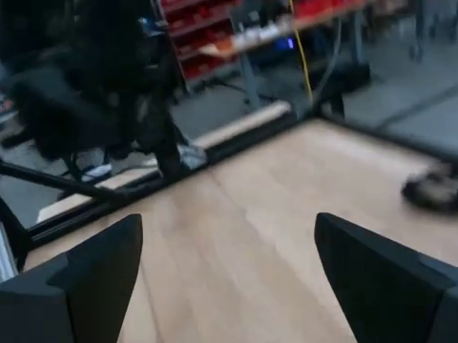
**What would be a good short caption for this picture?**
Blurry gripper view over a workshop table

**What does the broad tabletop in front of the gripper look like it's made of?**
Wood, possibly plywood

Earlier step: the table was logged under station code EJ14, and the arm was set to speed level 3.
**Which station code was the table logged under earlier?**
EJ14

**For this image, determine the depth of the spot near column 440, row 189. (Unit: centimeters) Number only.**
40.7

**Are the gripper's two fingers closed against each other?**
No, they're apart

